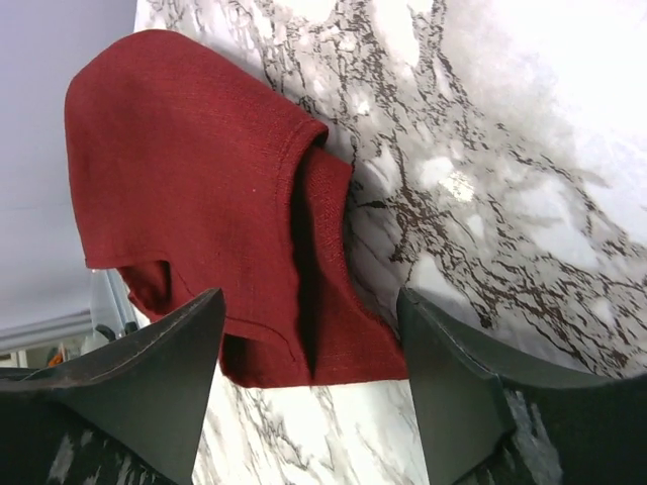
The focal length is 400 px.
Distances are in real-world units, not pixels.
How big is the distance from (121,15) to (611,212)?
466 mm

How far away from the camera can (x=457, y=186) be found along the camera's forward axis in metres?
0.13

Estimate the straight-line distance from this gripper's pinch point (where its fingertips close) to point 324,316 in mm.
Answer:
33

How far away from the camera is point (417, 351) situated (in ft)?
0.37

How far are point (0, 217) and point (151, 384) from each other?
1.909 feet

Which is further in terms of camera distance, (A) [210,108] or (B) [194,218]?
(B) [194,218]

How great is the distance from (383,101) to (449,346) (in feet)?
0.32

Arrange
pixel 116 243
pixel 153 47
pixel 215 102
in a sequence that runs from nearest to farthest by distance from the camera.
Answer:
pixel 215 102
pixel 153 47
pixel 116 243

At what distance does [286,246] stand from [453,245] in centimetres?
7.2

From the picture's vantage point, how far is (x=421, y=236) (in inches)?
5.67

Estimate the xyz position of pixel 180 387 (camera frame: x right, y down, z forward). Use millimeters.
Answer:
(-37, 36, 100)

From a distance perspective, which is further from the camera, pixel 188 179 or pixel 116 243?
pixel 116 243

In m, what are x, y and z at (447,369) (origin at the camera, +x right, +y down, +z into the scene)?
(0.026, 0.027, 0.085)

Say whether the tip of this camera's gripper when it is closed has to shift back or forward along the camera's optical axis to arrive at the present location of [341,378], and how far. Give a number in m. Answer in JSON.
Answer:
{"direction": "forward", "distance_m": 0.033}

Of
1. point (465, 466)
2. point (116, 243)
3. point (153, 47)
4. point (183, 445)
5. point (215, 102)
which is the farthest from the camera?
point (116, 243)

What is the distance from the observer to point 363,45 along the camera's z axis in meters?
0.15

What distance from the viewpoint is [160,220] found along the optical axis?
27.1 cm

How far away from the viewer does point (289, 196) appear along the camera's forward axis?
16.3 cm

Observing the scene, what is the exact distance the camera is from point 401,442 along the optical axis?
16.3 cm

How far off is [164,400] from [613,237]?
11.6 centimetres

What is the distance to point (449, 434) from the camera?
8.4 cm

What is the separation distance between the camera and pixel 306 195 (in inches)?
6.31

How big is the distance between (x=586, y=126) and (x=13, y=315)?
2.714 feet

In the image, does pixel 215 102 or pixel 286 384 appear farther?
pixel 286 384

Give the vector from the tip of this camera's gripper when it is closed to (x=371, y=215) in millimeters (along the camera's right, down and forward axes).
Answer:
(24, -31, 13)

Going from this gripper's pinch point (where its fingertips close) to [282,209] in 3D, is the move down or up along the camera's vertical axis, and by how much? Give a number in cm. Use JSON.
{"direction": "up", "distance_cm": 3.4}

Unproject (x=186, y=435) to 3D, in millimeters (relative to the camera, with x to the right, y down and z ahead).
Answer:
(-37, 51, 104)
